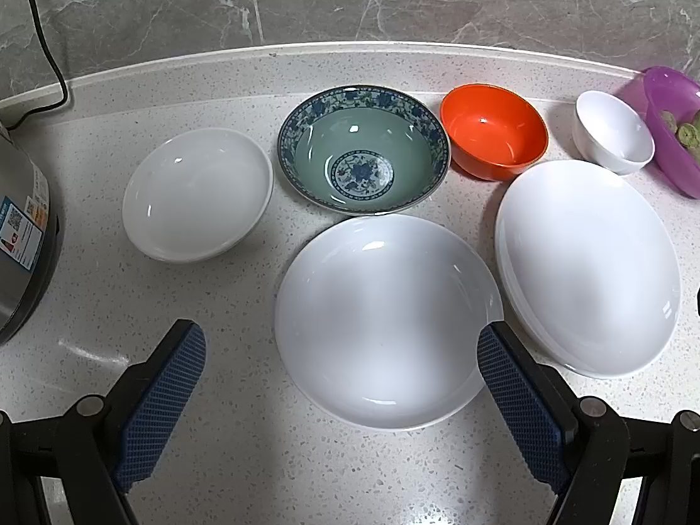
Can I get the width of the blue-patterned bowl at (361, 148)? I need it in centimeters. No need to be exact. The blue-patterned bowl at (361, 148): about 15 centimeters.
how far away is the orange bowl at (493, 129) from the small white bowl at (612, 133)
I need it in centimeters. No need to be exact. Looks like 16 centimeters.
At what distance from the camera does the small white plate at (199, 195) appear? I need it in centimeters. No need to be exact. Maybe 35 centimeters.
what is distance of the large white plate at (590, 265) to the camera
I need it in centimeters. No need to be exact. Close to 30 centimeters.
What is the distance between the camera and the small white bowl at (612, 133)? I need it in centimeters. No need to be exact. 38 centimeters, roughly.
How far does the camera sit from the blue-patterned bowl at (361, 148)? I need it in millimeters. About 375 millimeters.
